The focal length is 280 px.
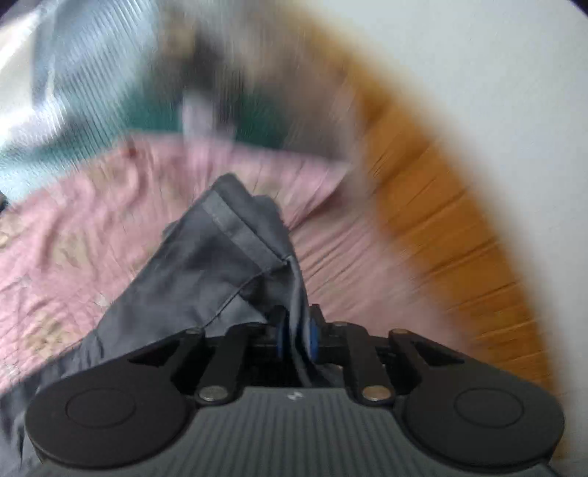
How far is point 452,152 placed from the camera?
1.011ft

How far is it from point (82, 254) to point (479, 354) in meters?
0.682

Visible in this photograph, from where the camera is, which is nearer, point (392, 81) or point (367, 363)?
point (367, 363)

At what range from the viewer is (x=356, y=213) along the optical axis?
0.438m

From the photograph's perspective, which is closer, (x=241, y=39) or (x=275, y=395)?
(x=275, y=395)

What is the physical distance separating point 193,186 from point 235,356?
12.60 inches

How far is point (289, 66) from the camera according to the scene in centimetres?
33.2

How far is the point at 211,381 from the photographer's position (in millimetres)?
64

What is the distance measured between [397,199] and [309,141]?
16.2 centimetres

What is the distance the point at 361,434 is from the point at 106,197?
0.379m

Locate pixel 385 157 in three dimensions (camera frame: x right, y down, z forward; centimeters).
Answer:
(13.5, -14.4, 37.5)

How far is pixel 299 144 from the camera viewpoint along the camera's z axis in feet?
1.330

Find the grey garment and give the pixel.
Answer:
[206, 272]

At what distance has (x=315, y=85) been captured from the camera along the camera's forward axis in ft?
1.120

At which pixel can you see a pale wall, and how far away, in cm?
[496,73], 21.0 cm

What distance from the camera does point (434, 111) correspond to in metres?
0.295

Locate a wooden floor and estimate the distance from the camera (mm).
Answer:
(441, 228), 378 mm

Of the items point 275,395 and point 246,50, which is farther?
point 246,50

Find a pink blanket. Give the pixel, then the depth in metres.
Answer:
(92, 235), 0.277 metres

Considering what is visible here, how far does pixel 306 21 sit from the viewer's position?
0.300 m

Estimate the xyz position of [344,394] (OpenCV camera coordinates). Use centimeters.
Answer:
(1.2, 3.4, 6.1)
